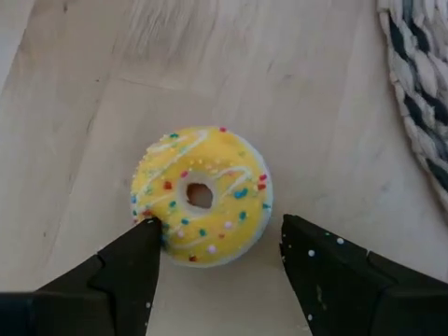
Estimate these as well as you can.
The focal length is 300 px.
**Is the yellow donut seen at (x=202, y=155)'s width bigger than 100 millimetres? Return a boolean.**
False

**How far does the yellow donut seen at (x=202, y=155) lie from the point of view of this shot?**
101 millimetres.

